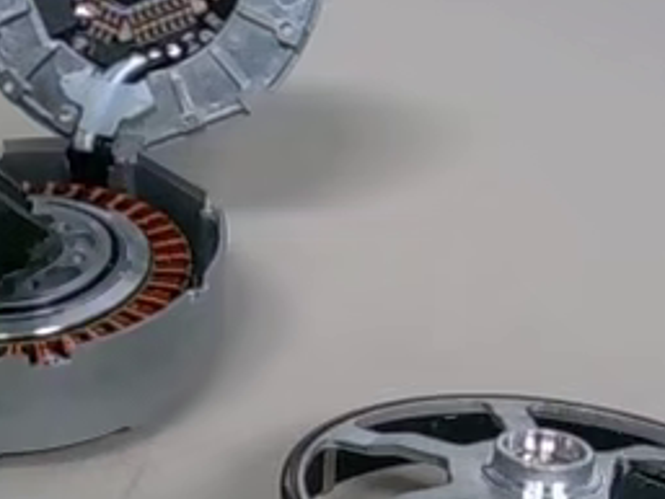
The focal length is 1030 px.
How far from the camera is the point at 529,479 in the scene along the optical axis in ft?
0.564

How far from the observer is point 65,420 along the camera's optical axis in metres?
0.197

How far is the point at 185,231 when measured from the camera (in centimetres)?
23.9

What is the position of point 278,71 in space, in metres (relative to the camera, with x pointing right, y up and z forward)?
(-0.014, 0.043, 0.259)

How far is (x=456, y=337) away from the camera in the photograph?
9.94 inches

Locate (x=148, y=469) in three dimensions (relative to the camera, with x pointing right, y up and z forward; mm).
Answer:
(-38, -46, 209)

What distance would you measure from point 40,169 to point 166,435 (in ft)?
0.266

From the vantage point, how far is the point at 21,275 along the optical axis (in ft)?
0.692

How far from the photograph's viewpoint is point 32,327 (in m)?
0.198

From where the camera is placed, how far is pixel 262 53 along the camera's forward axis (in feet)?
0.849

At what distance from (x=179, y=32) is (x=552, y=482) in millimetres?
149

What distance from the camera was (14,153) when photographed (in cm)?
25.4

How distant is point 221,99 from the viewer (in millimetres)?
258

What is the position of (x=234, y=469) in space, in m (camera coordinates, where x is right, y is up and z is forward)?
(-0.020, -0.046, 0.210)

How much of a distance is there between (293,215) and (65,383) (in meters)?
0.121

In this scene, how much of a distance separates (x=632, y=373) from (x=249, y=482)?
0.306 feet
